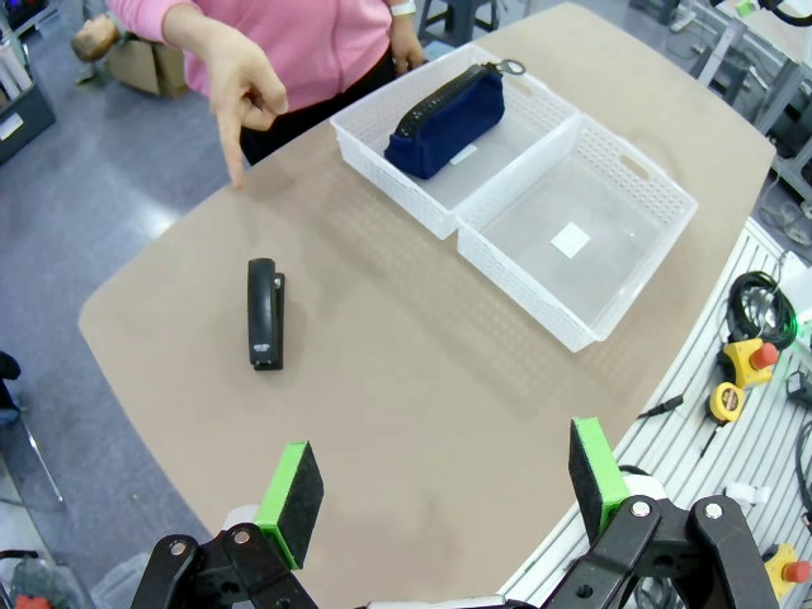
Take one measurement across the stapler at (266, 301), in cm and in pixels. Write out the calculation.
Real span ≈ 12.0 cm
Opposite edges: (266, 259), (266, 369)
Span in pixels = 369 - 259 = 110 px
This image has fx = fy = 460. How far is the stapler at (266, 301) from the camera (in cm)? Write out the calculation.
Depth = focal length * real span / span in pixels = 460 * 12.0 / 110 = 50.2 cm
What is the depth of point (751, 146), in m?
0.728
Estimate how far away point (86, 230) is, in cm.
161.8
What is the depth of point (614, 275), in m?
0.568
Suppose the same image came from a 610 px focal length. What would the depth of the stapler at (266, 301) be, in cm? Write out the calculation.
Depth = focal length * real span / span in pixels = 610 * 12.0 / 110 = 66.5 cm
